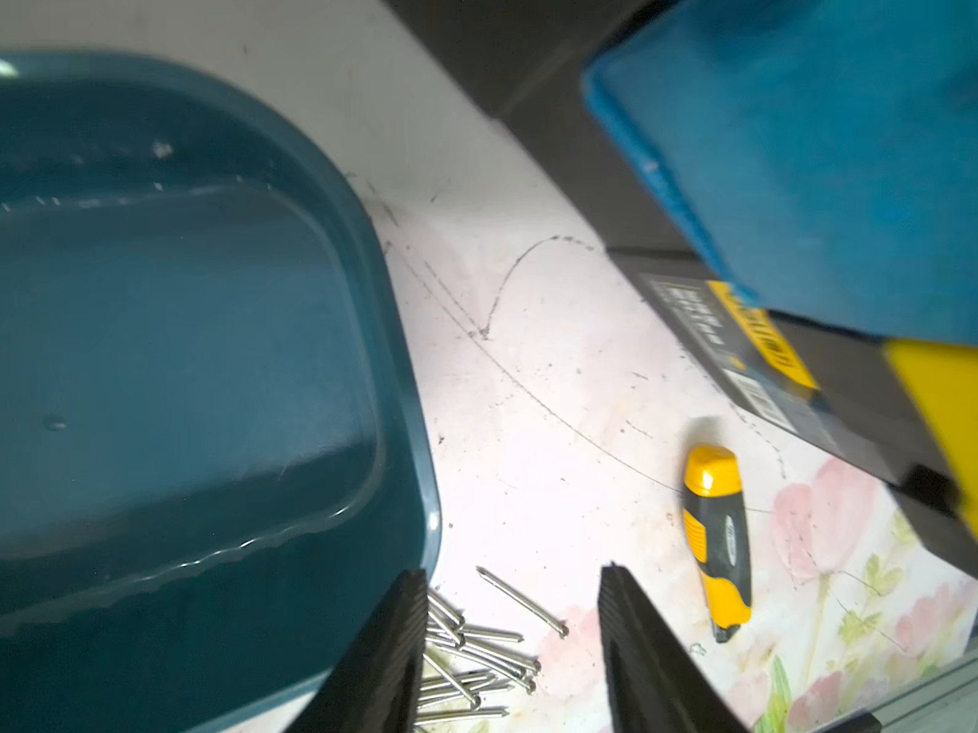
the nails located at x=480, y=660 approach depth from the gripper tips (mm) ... 73
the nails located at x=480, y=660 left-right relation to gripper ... left
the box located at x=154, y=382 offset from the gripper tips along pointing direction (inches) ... 2.7
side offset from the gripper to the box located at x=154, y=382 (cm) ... left 13.1
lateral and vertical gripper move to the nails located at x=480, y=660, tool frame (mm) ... left 18, down 158
